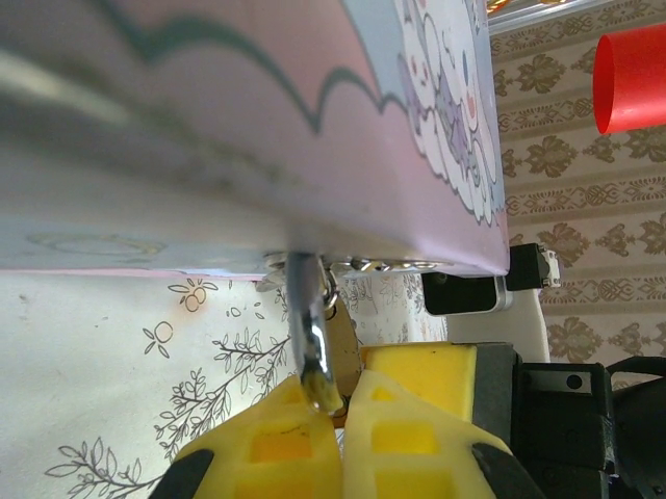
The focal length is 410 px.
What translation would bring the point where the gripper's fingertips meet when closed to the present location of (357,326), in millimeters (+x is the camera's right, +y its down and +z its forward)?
(10, 10, 141)

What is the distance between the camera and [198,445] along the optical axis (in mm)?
64

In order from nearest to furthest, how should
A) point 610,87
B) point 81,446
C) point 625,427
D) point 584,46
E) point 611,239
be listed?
point 81,446, point 625,427, point 610,87, point 611,239, point 584,46

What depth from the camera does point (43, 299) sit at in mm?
80

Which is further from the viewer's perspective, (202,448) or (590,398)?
(590,398)

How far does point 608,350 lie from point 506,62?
1.573ft

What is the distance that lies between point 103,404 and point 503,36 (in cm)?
79.0

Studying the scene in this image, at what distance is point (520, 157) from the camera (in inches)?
25.41

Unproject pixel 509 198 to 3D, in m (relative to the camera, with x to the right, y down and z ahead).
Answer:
(0.276, -0.083, 0.645)

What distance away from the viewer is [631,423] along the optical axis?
201 millimetres

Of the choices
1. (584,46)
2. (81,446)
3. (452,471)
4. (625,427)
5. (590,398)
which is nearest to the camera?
(452,471)

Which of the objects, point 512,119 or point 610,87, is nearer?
point 610,87

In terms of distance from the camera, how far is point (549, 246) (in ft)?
2.00

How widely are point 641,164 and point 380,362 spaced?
63.5cm

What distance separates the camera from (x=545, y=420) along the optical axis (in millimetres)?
165

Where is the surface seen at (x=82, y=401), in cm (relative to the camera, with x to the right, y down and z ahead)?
(-5.4, 3.2, 8.5)

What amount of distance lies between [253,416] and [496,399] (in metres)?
0.10

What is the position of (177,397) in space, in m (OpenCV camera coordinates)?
(-0.043, 0.040, 0.109)

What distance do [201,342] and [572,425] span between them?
0.475 ft

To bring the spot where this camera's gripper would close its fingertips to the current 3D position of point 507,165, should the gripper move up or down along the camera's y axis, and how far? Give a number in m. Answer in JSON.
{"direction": "up", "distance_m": 0.171}

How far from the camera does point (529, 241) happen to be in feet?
2.04

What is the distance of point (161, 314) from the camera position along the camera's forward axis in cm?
10.7

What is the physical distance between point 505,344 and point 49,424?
0.15 metres

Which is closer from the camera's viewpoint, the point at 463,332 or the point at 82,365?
the point at 82,365

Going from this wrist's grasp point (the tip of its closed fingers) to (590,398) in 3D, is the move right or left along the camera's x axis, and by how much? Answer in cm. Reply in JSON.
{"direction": "right", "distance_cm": 10.1}

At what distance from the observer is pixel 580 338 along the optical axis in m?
0.58

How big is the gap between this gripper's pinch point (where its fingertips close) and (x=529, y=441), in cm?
11.1
